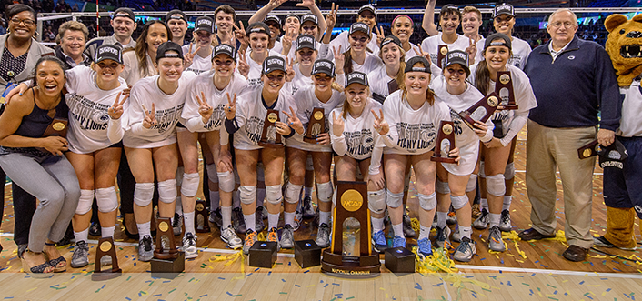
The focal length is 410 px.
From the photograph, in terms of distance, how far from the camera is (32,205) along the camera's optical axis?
331 cm

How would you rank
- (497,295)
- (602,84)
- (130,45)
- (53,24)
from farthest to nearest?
1. (53,24)
2. (130,45)
3. (602,84)
4. (497,295)

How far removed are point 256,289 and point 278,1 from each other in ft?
10.9

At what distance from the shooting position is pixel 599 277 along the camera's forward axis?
9.82 feet

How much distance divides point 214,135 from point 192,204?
607 mm

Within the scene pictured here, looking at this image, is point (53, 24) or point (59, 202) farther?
point (53, 24)

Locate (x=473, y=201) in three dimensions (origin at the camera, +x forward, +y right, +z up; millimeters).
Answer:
(3946, 1473, -492)

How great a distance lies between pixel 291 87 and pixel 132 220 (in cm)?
188

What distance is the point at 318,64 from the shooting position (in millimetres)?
3277

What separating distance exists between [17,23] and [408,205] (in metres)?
4.05

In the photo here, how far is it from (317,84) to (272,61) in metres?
0.41

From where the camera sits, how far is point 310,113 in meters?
3.48

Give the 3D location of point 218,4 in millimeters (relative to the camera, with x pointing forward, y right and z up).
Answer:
(26296, -6594, 9439)

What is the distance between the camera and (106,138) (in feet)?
10.3

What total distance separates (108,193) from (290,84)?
177 centimetres

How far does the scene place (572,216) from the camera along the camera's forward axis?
340 cm

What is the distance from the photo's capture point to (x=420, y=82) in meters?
3.10

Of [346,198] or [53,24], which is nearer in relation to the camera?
[346,198]

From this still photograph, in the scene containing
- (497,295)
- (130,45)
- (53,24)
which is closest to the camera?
(497,295)

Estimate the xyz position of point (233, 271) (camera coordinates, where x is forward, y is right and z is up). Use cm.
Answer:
(309, -66, -91)

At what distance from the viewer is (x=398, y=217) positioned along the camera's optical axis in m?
3.36

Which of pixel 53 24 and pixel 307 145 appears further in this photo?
pixel 53 24

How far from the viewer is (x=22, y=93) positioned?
2.84m
